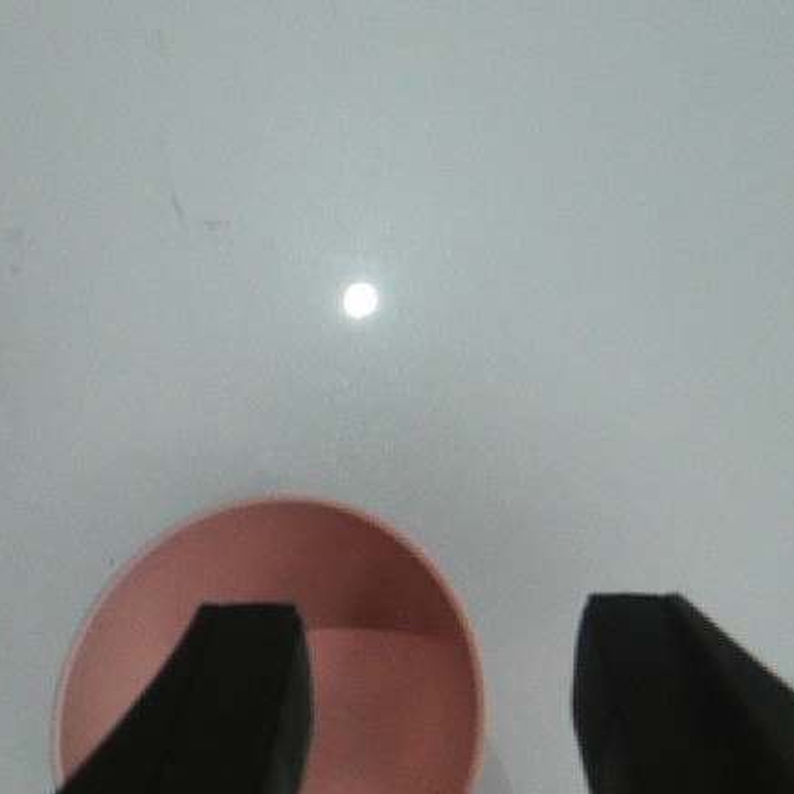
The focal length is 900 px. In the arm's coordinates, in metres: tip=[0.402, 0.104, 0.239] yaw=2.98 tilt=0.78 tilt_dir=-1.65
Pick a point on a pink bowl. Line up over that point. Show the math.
Pink bowl: at (394, 657)
Where the gripper would land: (496, 768)
Error right in the image ~ -0.033 m
Error up in the image ~ 0.035 m
Image right, in the arm's axes = (cos(yaw), sin(yaw)) = (cos(2.98), sin(2.98)) = (-0.987, 0.161)
Image up, in the arm's axes = (-sin(yaw), cos(yaw)) = (-0.161, -0.987)
Move = error right * image right + error up * image up = -0.033 * (-0.987, 0.161) + 0.035 * (-0.161, -0.987) = (0.027, -0.040) m
Target = tip + move = (0.402, 0.104) + (0.027, -0.040) = (0.429, 0.064) m
Distance to move = sqrt(0.027**2 + (-0.040)**2) = 0.048 m
Lined up before moving (within 0.02 m)? 0.048 >= 0.02, so no
